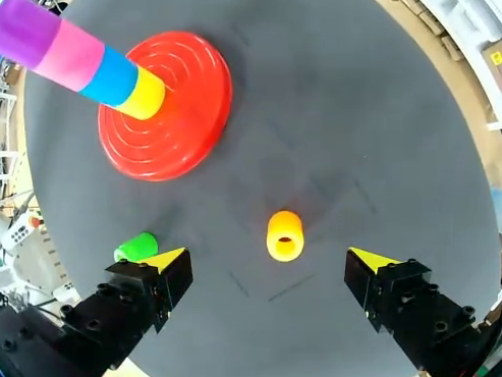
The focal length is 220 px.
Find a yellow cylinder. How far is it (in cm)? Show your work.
Location: (284, 239)
Endpoints: (267, 235), (302, 235)
Size in pixels = 302 - 267 = 35 px
Actual size ≈ 2.7 cm
Depth = focal length * actual size / size in pixels = 220 * 2.7 / 35 = 17.0 cm
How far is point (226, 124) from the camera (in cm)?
20.5
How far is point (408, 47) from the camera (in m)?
0.189
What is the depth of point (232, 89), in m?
0.203
